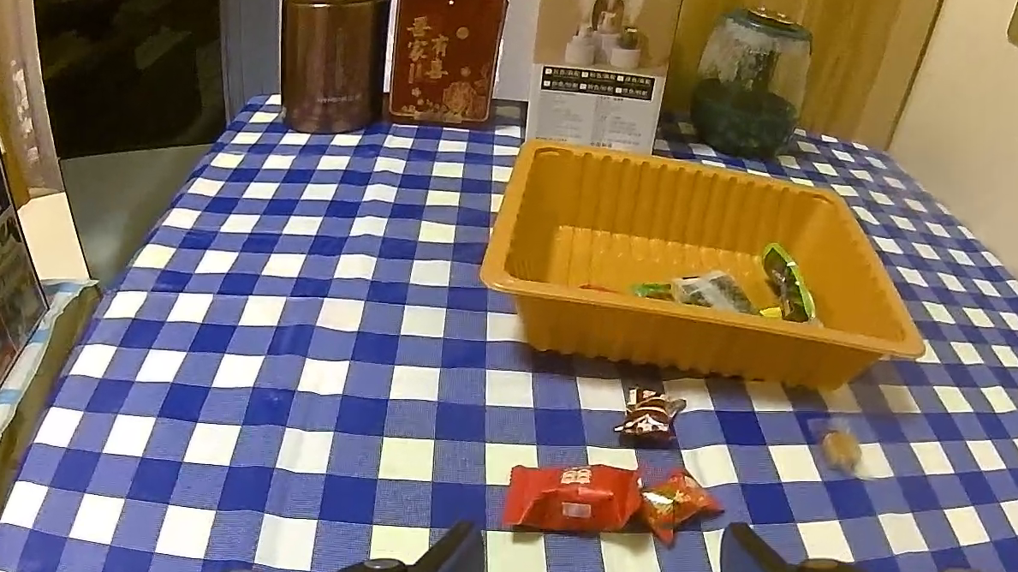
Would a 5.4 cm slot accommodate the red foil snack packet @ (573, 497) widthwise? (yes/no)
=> Yes
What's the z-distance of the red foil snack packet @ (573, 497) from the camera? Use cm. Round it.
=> 29 cm
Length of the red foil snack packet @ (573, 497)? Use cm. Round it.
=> 7 cm
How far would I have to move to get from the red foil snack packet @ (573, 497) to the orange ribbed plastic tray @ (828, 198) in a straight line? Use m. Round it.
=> 0.36 m
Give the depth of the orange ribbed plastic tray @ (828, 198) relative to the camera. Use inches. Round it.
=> 20 in
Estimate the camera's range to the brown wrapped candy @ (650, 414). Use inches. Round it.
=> 14 in
